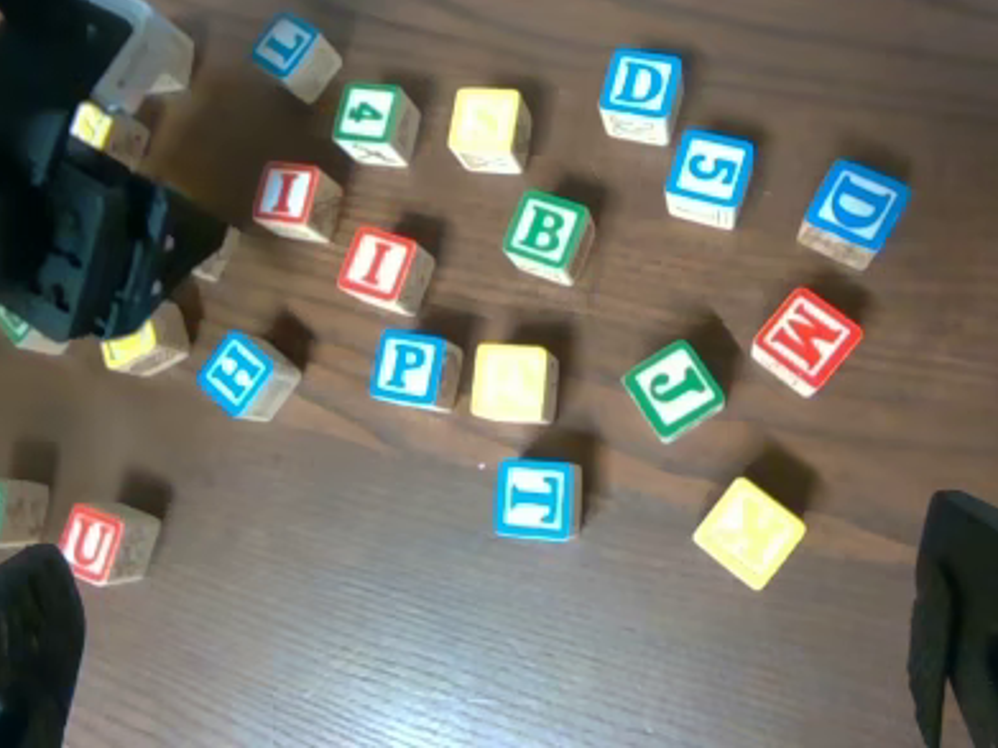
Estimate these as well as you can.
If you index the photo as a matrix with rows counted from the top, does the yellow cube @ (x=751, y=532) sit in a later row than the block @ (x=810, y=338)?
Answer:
yes
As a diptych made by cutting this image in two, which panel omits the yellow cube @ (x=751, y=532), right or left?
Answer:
left
